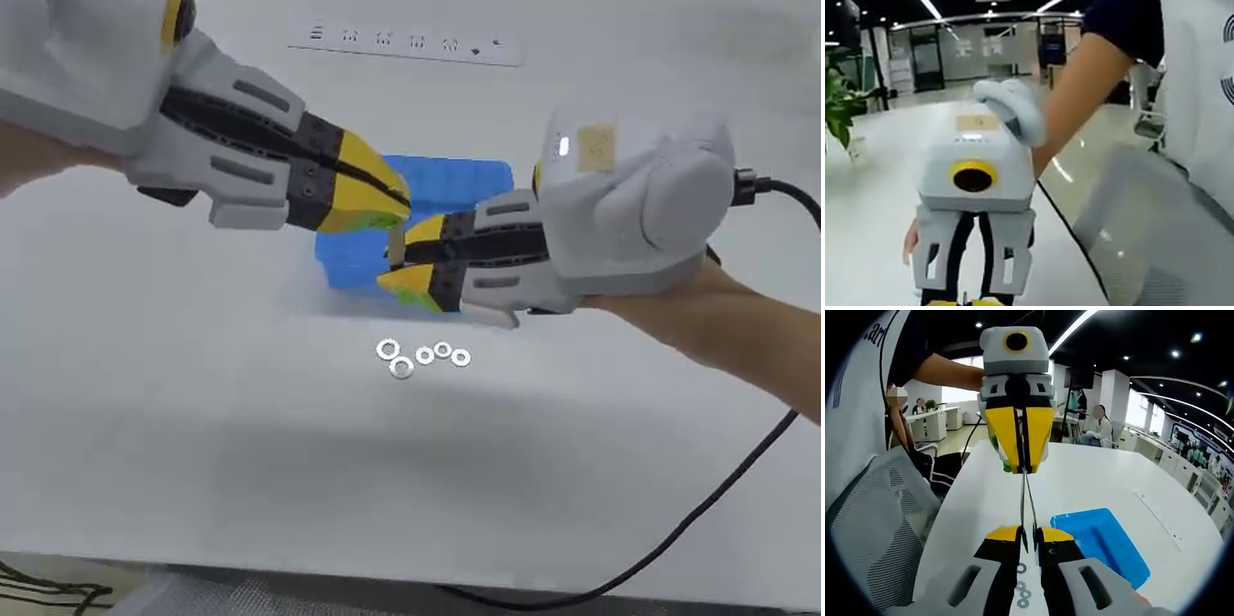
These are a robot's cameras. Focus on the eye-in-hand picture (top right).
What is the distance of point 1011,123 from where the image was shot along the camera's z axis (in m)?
0.182

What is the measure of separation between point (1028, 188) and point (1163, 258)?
0.860 ft

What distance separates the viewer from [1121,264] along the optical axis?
1.219ft

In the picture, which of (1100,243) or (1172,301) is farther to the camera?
(1100,243)

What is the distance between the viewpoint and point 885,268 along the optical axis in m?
0.351

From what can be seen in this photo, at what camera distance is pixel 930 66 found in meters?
5.192

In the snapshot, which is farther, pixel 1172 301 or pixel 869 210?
pixel 869 210

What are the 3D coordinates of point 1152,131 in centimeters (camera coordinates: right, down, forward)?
(103.3, -18.8, 216.4)

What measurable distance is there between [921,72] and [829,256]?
5.447 m

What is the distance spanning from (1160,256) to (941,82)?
5555 mm

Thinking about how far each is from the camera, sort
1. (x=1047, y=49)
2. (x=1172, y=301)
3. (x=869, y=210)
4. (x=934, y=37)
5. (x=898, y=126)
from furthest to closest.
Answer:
1. (x=1047, y=49)
2. (x=934, y=37)
3. (x=898, y=126)
4. (x=869, y=210)
5. (x=1172, y=301)

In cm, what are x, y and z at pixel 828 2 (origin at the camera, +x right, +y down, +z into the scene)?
(-289.5, -251.0, 304.0)

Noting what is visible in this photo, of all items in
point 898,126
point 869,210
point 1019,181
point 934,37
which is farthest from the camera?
point 934,37

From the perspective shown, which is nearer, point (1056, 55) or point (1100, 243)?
point (1100, 243)

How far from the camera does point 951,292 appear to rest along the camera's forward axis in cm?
16.7

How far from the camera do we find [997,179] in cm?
17.0

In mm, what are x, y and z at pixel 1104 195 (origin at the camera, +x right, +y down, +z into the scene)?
(121, 64, 431)

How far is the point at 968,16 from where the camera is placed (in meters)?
5.158

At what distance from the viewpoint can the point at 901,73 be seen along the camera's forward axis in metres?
5.022

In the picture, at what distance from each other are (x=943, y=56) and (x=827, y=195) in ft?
17.155

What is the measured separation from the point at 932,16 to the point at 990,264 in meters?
5.867

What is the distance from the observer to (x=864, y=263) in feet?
1.164

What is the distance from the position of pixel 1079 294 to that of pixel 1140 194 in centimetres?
16.1
